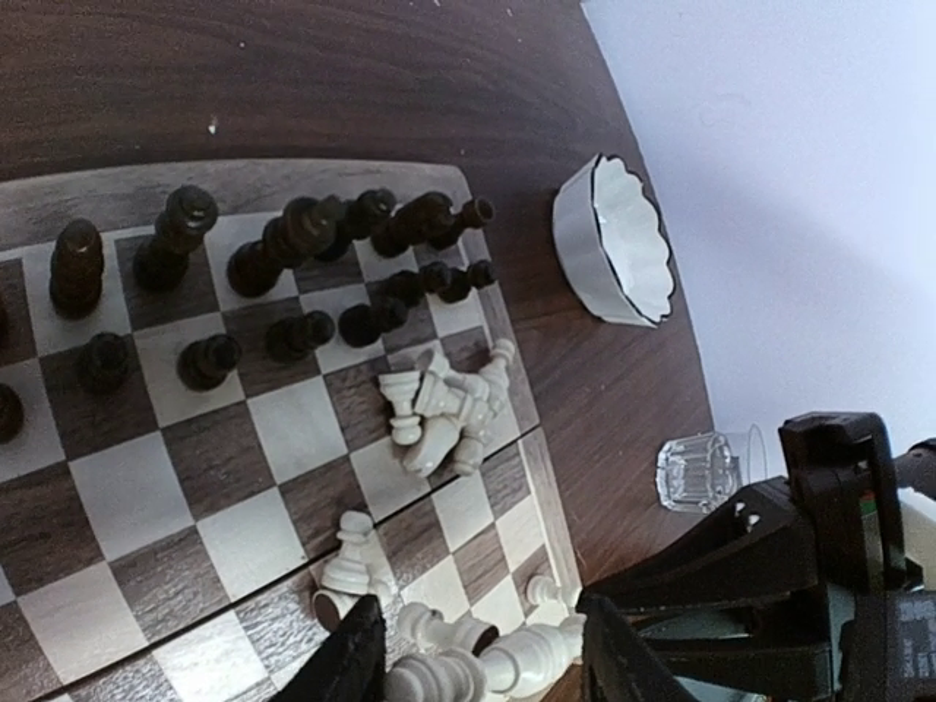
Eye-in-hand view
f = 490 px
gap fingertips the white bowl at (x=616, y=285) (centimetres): 26.4
